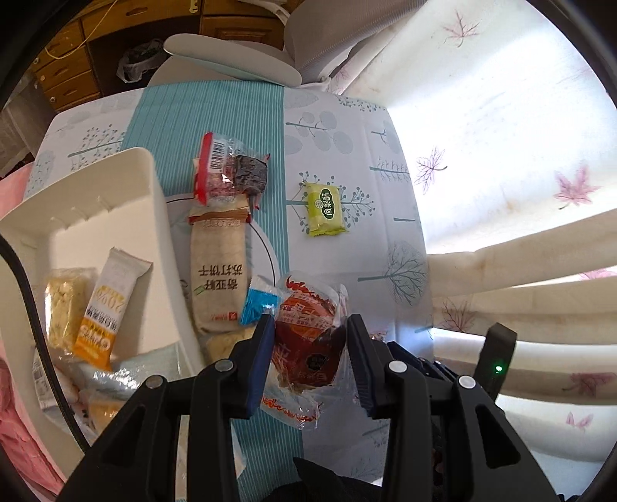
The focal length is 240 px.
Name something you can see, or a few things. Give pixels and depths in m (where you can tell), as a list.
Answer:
- pale yellow bar (64,305)
- long beige cracker pack (218,270): 0.231 m
- red-orange wrapped snack (309,340): 0.110 m
- chair (231,58)
- orange-white bar (106,305): 0.171 m
- green packet (324,209): 0.280 m

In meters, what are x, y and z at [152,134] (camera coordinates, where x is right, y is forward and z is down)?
(-0.209, 0.235, -0.172)

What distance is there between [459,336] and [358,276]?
183mm

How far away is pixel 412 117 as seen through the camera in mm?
346

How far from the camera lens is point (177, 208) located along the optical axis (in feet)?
0.781

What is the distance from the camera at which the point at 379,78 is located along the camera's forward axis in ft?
0.975

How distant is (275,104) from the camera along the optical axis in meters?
0.301

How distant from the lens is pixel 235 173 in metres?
0.238

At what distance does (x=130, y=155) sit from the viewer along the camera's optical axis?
5.96 inches

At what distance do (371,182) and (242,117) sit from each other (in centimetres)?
21.1

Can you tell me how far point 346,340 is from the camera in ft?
0.371

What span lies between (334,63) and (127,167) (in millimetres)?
449

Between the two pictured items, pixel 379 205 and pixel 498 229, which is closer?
pixel 498 229

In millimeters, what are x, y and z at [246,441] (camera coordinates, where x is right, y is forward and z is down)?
(-73, 220, 217)

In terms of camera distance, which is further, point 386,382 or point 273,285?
point 273,285

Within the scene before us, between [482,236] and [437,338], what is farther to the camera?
[437,338]

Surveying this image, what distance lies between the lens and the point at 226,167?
238mm

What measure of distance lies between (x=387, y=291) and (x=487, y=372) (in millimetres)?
193
